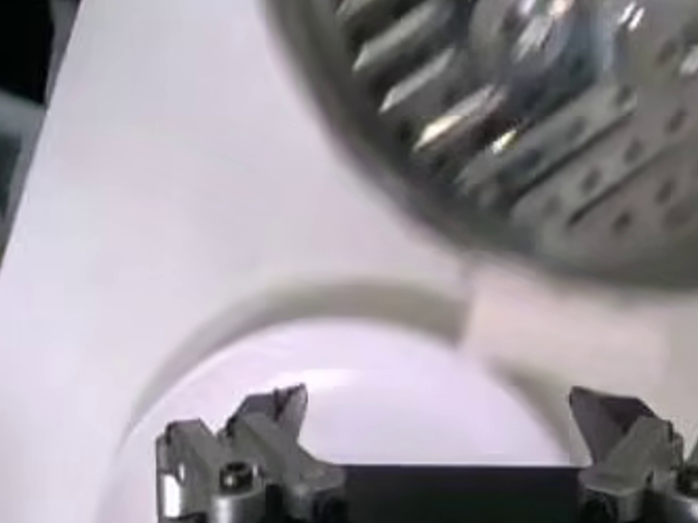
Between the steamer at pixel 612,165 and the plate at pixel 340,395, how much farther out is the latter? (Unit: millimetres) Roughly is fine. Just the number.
140
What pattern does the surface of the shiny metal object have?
Rows of small round holes and slats
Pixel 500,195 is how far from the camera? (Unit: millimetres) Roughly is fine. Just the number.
308
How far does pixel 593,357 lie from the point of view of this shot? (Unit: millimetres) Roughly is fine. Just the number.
443
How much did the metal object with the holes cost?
I can't tell its price from the photo.
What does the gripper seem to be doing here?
Reaching toward a round, pale dish
